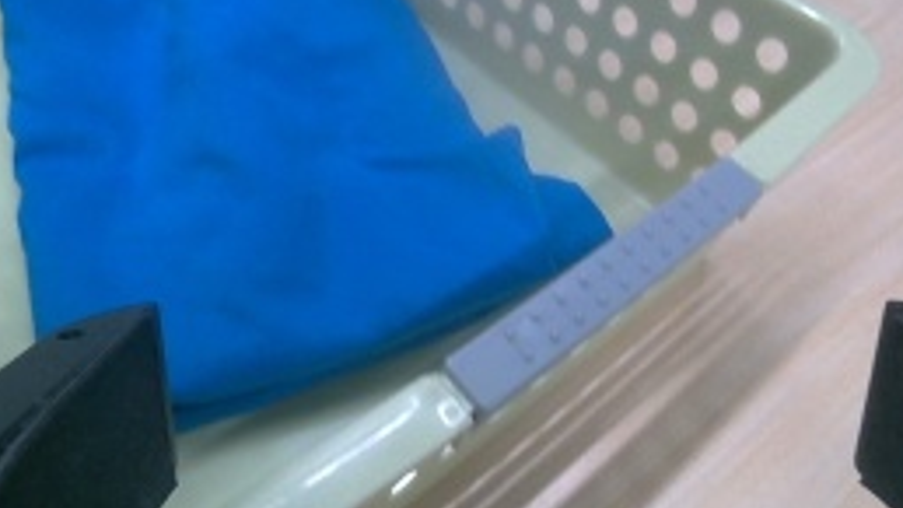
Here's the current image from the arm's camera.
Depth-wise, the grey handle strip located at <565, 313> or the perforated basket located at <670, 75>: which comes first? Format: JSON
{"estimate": "grey handle strip"}
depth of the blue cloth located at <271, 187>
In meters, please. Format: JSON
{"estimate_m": 0.212}
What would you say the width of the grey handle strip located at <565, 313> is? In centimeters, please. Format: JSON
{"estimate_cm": 1.1}
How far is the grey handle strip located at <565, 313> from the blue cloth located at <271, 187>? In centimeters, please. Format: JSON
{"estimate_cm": 11.3}
